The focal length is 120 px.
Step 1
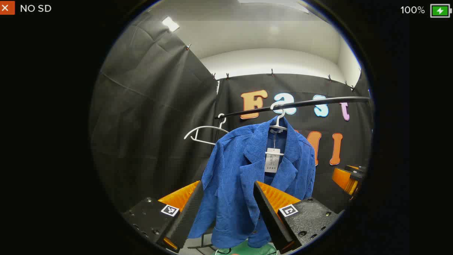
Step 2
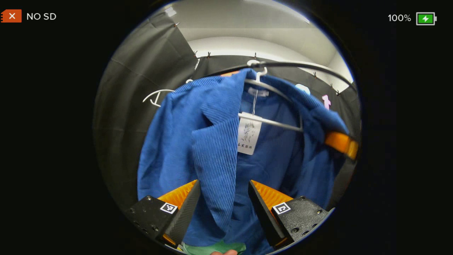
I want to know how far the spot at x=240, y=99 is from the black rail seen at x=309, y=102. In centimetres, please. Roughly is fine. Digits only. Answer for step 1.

85

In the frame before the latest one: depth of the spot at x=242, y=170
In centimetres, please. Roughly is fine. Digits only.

30

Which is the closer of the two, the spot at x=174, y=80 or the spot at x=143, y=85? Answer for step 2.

spot at x=143, y=85

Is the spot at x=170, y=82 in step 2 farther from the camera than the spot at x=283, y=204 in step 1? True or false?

True

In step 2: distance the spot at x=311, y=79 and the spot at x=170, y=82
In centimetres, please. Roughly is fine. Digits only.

129

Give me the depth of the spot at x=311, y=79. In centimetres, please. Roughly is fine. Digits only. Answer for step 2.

77

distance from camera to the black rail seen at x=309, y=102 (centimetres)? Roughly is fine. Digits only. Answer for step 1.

31

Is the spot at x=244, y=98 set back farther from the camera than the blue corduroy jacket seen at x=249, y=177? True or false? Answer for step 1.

True

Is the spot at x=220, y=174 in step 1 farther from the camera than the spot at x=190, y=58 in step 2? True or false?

False

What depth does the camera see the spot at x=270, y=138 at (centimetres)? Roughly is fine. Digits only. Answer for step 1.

39

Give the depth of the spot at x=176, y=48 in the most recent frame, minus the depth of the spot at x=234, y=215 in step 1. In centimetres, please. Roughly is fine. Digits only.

37

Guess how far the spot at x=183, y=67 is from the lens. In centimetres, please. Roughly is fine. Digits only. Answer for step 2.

84

